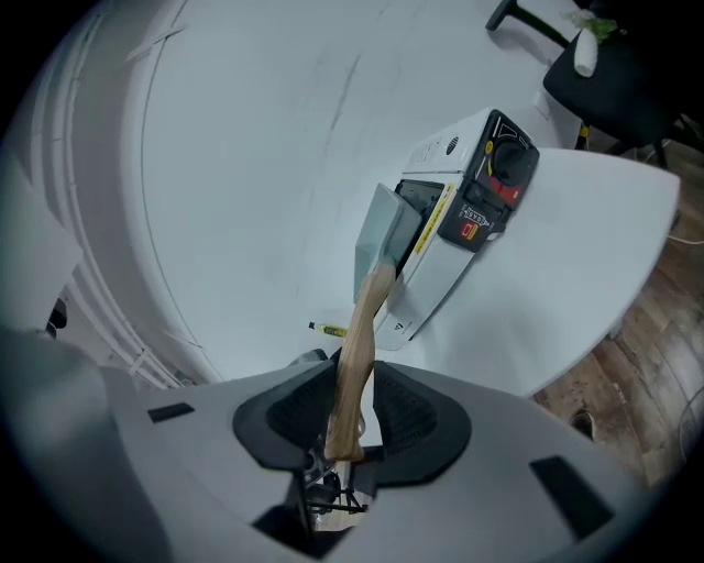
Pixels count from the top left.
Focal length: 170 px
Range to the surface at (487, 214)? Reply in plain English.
Its depth is about 5.0 inches.

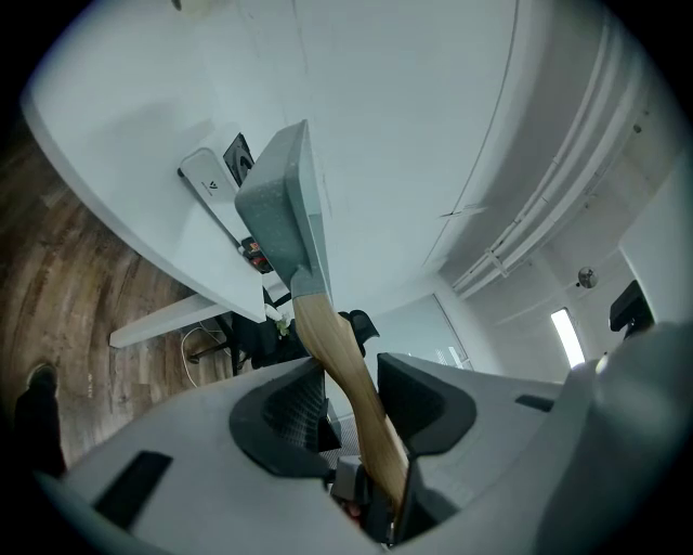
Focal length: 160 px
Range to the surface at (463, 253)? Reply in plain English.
Its depth is about 87.4 inches.

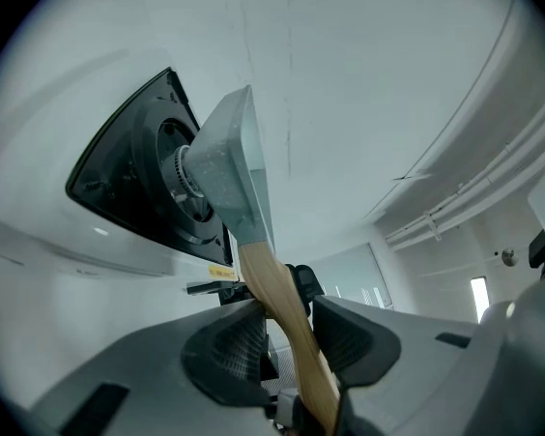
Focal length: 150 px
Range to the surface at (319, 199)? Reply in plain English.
Its depth is about 40.6 inches.

